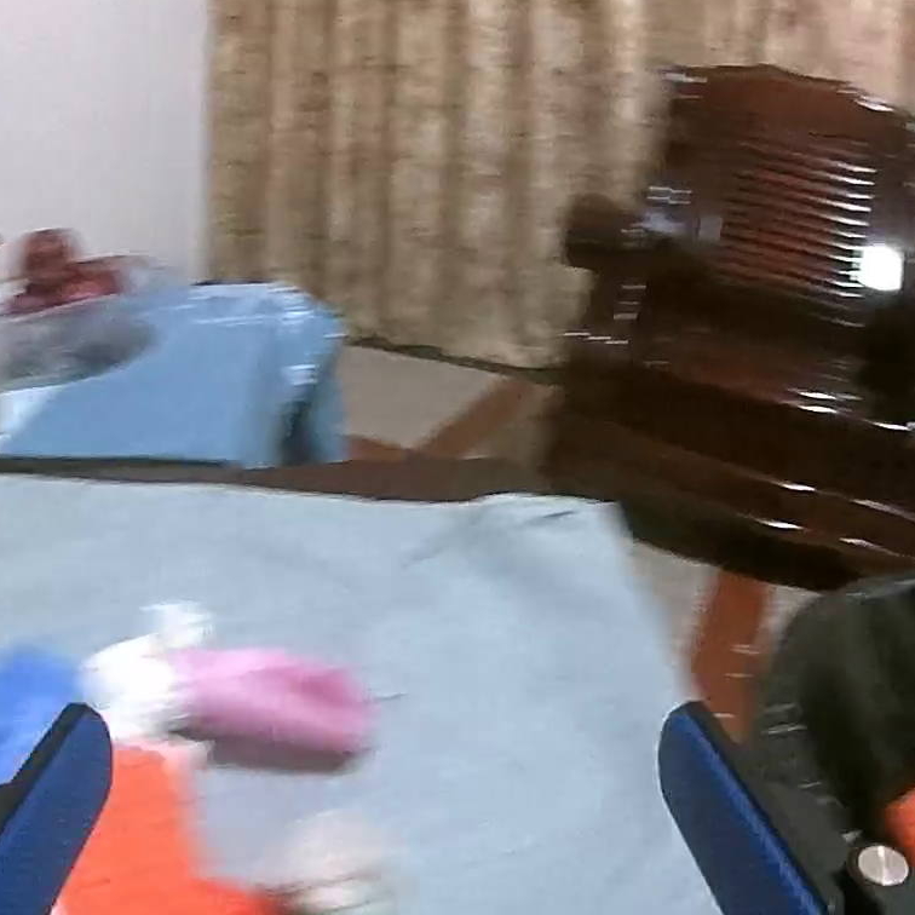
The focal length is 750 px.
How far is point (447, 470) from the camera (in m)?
0.561
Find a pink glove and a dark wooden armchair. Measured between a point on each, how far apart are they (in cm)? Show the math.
Pink glove: pixel (243, 694), depth ≈ 29.5 cm
Dark wooden armchair: pixel (720, 387), depth ≈ 119.3 cm
Offset in the image plane ≈ 70.2 cm
Depth offset = 119.3 - 29.5 = 89.8 cm
Straight-line distance = √(offset in the image plane² + depth offset²) = √(70.2² + 89.8²) = 114.0 cm
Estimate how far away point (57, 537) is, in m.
0.459
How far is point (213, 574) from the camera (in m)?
0.432
